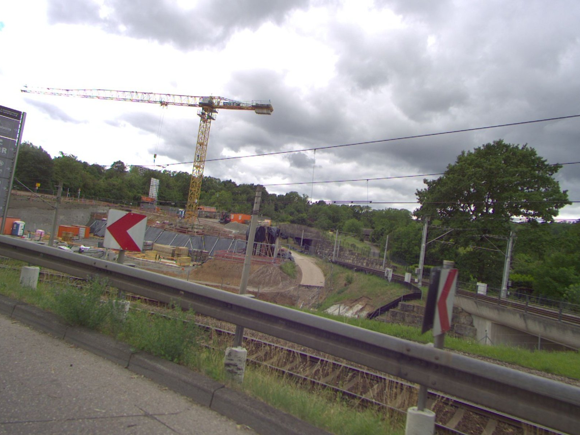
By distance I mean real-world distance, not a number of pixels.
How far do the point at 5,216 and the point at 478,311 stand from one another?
28.5m

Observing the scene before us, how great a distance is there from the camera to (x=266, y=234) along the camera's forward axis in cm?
5734

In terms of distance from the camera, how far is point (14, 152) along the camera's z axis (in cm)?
795

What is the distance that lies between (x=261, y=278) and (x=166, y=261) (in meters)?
16.0

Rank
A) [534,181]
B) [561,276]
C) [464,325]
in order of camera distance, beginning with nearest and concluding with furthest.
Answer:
1. [464,325]
2. [534,181]
3. [561,276]

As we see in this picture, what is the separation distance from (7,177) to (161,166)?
263 inches

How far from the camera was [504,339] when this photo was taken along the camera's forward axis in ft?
83.4

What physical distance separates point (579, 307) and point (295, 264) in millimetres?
32943

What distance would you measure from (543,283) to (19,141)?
5782 cm

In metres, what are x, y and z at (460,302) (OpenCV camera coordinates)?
(1.39, 0.67, 2.90)

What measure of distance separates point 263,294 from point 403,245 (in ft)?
150

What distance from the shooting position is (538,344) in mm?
24732

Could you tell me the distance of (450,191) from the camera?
45950 mm

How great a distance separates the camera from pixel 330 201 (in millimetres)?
9559

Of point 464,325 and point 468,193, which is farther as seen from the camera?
point 468,193

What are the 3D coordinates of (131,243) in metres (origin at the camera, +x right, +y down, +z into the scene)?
(-2.13, 0.34, 4.81)

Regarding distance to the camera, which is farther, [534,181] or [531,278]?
[531,278]

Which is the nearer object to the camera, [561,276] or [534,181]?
[534,181]

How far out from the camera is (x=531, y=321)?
2172cm

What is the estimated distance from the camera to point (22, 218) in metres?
65.7

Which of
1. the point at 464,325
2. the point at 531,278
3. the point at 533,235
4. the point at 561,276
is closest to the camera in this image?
the point at 464,325

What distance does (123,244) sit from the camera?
4.74m

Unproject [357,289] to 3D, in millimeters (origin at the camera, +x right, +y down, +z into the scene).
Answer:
(7087, 7266, 37257)
